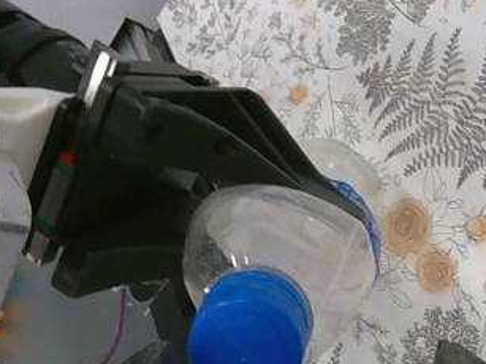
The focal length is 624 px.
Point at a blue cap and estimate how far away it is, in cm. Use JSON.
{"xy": [249, 338], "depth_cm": 15.1}
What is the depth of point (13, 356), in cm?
82.8
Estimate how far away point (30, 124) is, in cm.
18.9
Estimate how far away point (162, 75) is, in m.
0.23
